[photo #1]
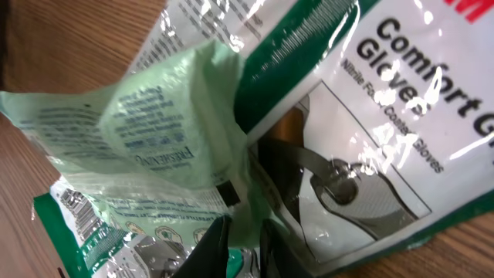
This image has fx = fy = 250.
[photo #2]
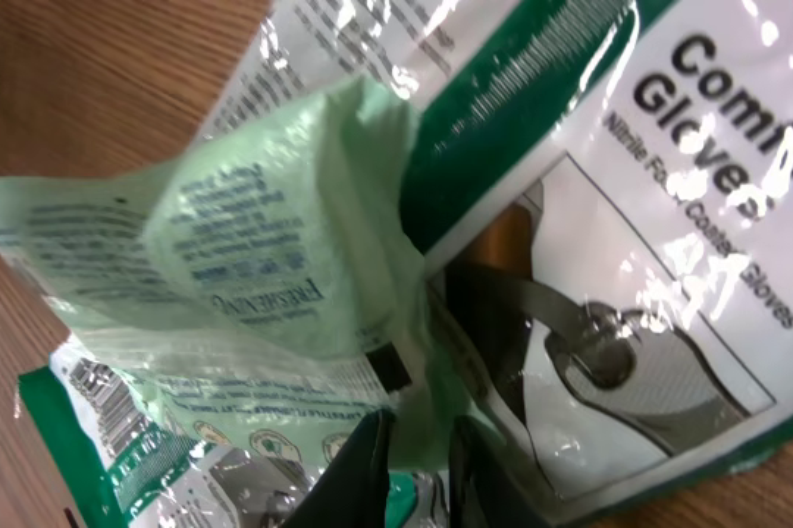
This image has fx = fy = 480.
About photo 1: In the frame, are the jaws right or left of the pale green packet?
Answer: right
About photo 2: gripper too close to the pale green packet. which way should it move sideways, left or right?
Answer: right
